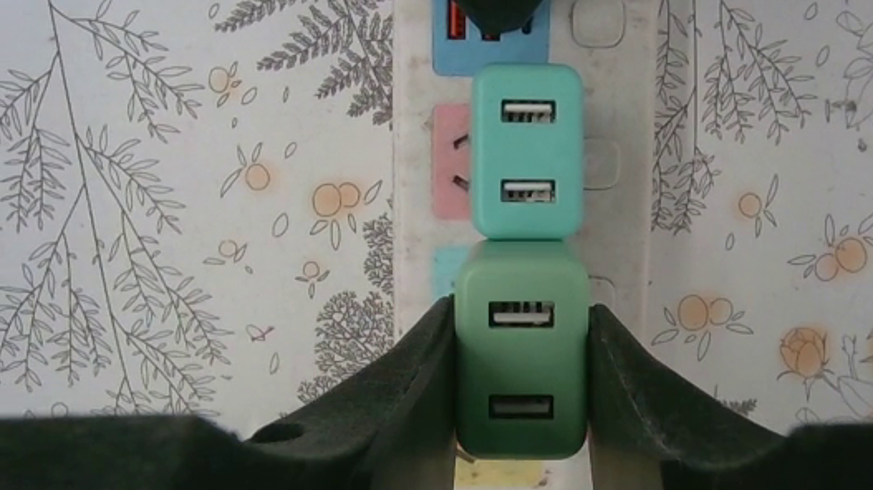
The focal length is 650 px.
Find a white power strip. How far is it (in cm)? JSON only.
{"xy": [603, 2], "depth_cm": 19.0}
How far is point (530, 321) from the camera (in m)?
0.12
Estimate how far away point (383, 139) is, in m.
0.22
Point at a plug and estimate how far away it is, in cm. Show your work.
Position in the image: (525, 110)
Endpoints: (471, 152), (582, 152)
Size in the image = 582 - 471 = 111 px
Actual size: about 2.5 cm
Distance from the camera = focal length * actual size / size in the image = 650 * 2.5 / 111 = 14.6 cm
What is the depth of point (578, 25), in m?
0.19
